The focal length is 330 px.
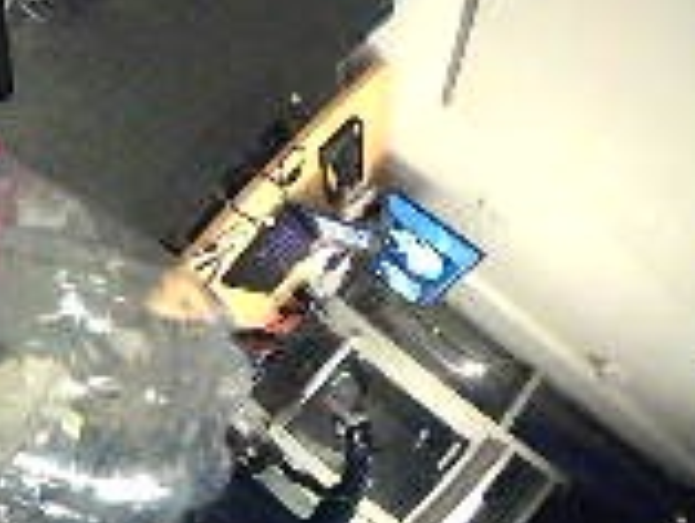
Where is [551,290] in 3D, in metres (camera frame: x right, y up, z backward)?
(0.732, -0.113, -1.115)

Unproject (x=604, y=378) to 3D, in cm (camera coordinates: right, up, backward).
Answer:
(124.5, -59.0, -135.9)

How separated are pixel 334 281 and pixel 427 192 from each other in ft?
2.11

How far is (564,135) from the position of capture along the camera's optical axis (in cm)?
58.3

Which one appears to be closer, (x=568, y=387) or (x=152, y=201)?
(x=152, y=201)

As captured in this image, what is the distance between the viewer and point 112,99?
25.5 centimetres

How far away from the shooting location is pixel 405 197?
1035 millimetres

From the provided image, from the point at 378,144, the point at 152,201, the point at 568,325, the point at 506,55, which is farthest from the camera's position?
the point at 568,325

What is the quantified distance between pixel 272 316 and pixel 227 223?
650mm

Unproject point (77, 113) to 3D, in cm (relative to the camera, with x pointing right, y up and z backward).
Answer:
(-24.6, 13.1, -23.2)

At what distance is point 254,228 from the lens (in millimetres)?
681

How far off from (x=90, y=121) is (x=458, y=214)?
3.597ft

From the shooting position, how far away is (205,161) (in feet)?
1.38

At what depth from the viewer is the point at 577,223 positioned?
29.76 inches

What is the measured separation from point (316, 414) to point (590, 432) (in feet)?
7.70

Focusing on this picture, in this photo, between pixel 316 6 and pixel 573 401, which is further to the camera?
pixel 573 401

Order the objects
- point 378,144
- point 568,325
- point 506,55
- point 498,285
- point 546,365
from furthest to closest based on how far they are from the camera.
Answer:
point 546,365
point 498,285
point 568,325
point 378,144
point 506,55

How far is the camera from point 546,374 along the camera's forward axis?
6.386ft

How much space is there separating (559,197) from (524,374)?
77.91 inches

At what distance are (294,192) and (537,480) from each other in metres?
3.29

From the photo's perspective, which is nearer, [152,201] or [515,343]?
[152,201]

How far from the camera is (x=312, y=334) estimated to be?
2.99m

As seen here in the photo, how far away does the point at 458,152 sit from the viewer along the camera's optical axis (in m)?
0.87
